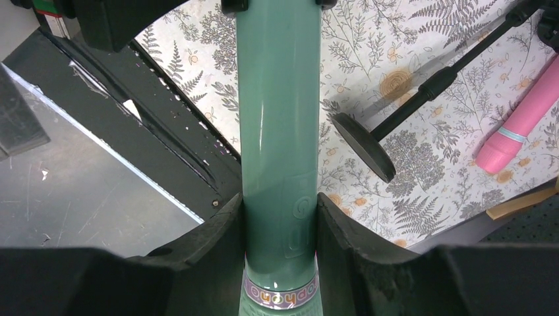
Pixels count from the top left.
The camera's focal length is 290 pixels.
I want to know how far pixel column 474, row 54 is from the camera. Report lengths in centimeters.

Estimated at 34.5 cm.

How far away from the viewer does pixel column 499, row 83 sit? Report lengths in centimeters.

40.7 cm.

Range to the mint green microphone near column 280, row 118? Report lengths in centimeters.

Looks like 10.6 cm.

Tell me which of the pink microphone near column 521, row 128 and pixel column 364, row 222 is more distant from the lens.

Pixel column 364, row 222 lies farther out.

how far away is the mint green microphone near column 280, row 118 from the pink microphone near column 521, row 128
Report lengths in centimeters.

47.1 cm or so.

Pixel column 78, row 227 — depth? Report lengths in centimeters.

Close to 45.0 cm.

